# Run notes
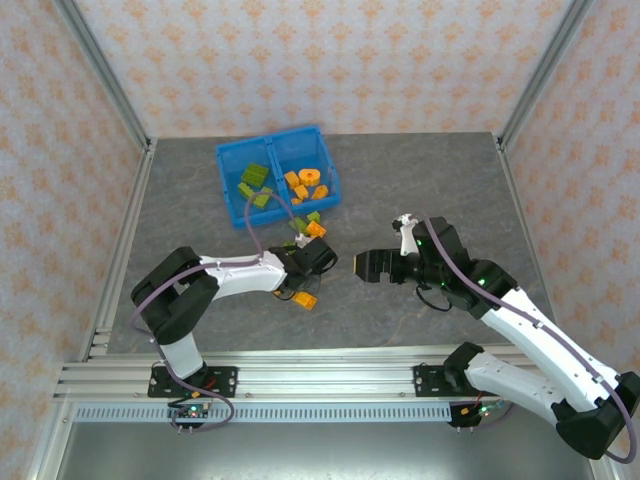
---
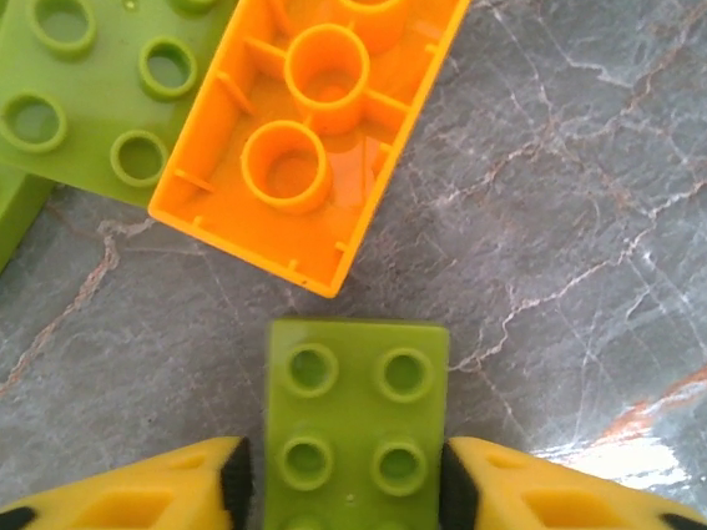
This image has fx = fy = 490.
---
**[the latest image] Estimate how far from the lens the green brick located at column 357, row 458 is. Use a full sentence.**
Along the camera's viewing axis, the green brick located at column 357, row 458 is 8 centimeters out.

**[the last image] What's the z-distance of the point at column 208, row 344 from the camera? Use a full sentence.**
Measured from the camera, the point at column 208, row 344 is 10 centimeters away.

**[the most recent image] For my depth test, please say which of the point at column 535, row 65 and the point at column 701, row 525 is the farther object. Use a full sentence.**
Of the point at column 535, row 65 and the point at column 701, row 525, the more distant from the viewpoint is the point at column 535, row 65.

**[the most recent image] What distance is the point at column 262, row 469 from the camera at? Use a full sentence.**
The point at column 262, row 469 sits 10 centimeters from the camera.

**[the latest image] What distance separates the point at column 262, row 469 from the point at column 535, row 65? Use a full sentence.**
The point at column 262, row 469 and the point at column 535, row 65 sit about 10 centimeters from each other.

